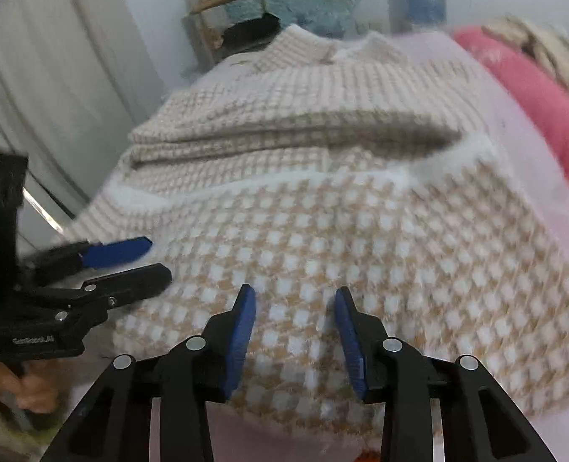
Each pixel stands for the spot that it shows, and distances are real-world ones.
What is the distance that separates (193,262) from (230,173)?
0.304 ft

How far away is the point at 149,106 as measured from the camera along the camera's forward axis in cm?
135.7

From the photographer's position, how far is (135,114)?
4.241 ft

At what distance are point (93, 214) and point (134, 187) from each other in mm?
65

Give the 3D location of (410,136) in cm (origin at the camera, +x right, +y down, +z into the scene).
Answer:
(8.9, -6.8, 16.3)

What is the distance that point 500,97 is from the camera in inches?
7.03

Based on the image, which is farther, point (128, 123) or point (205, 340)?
point (128, 123)

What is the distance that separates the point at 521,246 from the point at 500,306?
1.40 inches

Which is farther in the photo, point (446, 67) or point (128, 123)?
point (128, 123)

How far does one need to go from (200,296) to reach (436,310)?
0.374ft

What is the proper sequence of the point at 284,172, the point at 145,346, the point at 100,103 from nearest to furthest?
the point at 145,346, the point at 284,172, the point at 100,103

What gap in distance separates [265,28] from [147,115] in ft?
2.932

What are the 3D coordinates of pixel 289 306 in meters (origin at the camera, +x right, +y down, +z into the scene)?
(0.002, 0.034, 0.116)

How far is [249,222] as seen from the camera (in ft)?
0.472

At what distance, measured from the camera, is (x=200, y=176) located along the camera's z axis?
0.221 meters

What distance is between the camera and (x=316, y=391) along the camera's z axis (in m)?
0.094

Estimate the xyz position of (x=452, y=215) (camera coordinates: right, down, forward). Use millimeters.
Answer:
(91, -9, 122)

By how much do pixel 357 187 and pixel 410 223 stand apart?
3.5cm

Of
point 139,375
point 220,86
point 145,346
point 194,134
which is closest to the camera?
point 139,375

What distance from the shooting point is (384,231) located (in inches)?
4.73

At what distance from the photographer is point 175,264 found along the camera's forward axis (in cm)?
14.7

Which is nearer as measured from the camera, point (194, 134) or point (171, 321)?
point (171, 321)

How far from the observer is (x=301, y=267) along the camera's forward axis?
4.89 inches
